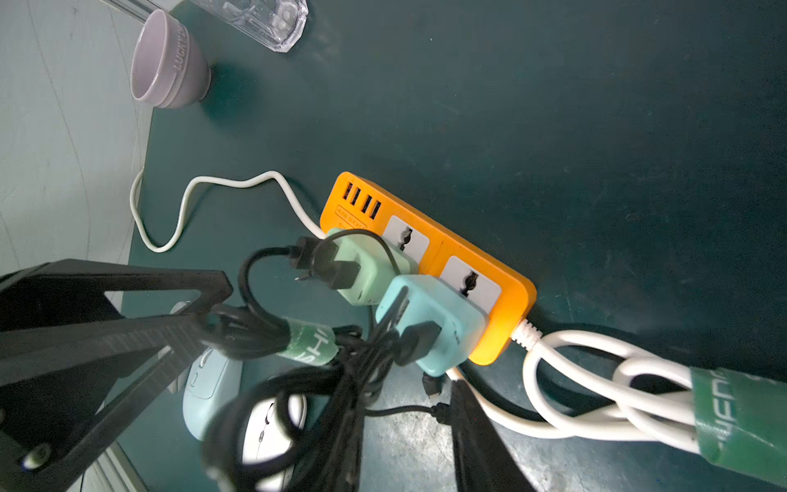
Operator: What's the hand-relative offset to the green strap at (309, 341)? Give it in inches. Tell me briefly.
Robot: You'd move 1.6 inches left, 0.0 inches up and 0.9 inches forward.
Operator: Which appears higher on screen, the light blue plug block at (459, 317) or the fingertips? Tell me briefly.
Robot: The light blue plug block at (459, 317) is higher in the shot.
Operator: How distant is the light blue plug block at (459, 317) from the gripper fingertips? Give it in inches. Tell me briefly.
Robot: That's about 1.9 inches.
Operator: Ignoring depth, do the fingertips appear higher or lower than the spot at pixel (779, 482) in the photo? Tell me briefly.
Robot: The fingertips are higher in the photo.
